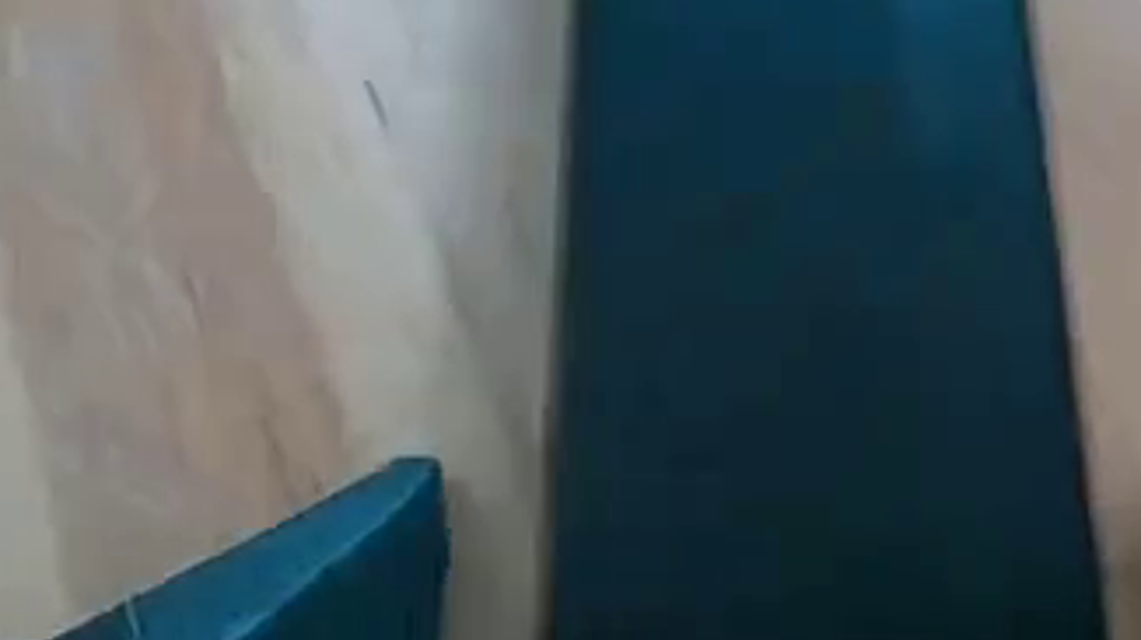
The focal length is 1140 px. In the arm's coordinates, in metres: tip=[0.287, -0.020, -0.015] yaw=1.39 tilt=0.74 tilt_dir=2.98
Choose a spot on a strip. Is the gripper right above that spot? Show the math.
Strip: pixel (810, 320)
Spot straight below the gripper: (838, 515)
Offset right in the picture: about -0.002 m
Offset up in the picture: about 0.019 m
Picture right, in the arm's axes = (cos(yaw), sin(yaw)) = (cos(1.39), sin(1.39)) = (0.180, 0.984)
Picture up, in the arm's axes = (-sin(yaw), cos(yaw)) = (-0.984, 0.180)
Move = offset right * picture right + offset up * picture up = -0.002 * (0.180, 0.984) + 0.019 * (-0.984, 0.180) = (-0.019, 0.001) m
New position = tip + move = (0.287, -0.020) + (-0.019, 0.001) = (0.268, -0.019) m
Distance to move = sqrt((-0.019)^2 + 0.001^2) = 0.019 m
Lined up (within 0.02 m)? 0.019 < 0.02, so yes
